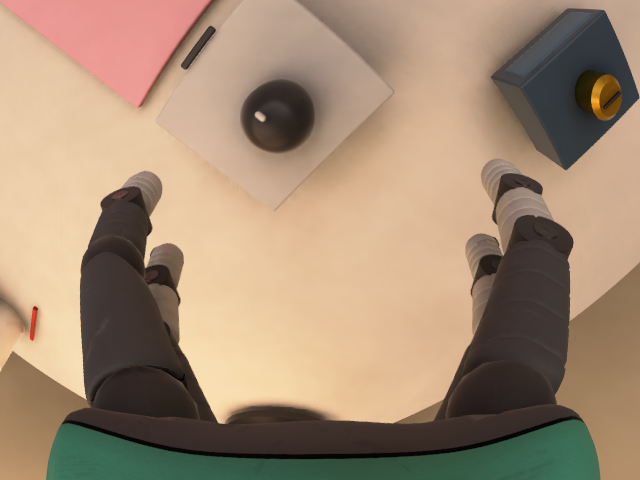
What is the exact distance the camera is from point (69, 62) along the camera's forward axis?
0.196 meters

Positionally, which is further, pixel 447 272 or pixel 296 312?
pixel 296 312

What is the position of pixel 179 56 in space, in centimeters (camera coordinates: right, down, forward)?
(-10.5, -13.6, 20.5)

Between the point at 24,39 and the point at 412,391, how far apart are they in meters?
0.645

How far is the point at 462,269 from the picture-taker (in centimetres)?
31.9

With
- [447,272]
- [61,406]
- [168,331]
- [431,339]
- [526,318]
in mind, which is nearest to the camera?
[526,318]

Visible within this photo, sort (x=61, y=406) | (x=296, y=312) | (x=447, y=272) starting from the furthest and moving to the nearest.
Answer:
1. (x=61, y=406)
2. (x=296, y=312)
3. (x=447, y=272)

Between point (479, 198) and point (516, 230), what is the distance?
0.222 metres

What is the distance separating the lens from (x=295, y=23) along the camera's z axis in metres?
0.151

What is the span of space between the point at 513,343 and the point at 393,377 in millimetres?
428

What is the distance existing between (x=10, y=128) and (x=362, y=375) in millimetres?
522

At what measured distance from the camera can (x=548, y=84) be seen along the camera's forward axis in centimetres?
16.2

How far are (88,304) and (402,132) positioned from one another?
0.237 metres

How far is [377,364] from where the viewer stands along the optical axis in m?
0.410

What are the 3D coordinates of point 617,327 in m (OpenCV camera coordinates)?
(0.839, 0.247, 0.645)

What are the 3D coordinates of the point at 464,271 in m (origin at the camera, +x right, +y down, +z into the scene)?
(0.150, 0.033, 0.320)

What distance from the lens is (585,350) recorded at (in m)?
0.697

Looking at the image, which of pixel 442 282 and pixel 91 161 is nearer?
pixel 91 161

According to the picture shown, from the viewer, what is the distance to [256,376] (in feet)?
1.402

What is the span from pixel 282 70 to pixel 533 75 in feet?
0.510

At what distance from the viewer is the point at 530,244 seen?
0.223ft

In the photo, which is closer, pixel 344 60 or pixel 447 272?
pixel 344 60

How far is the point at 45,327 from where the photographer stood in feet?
1.298
